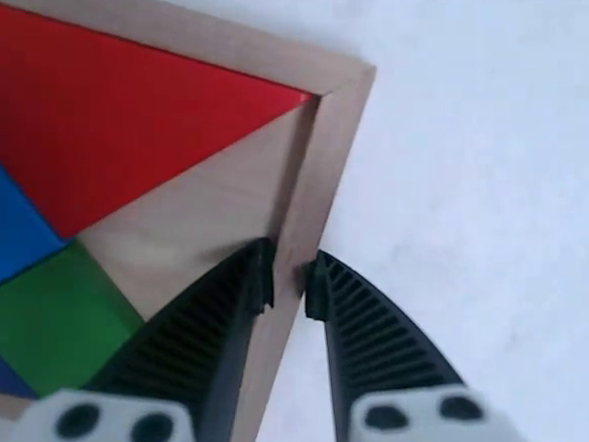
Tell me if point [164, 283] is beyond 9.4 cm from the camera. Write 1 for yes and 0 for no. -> 1
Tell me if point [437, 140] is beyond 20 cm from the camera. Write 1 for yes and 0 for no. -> 0
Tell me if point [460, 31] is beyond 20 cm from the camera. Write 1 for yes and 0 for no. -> 0
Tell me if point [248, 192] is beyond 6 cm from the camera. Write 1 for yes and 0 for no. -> 1
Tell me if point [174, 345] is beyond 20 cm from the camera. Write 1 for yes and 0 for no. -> 0
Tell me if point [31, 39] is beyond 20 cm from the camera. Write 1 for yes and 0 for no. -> 0
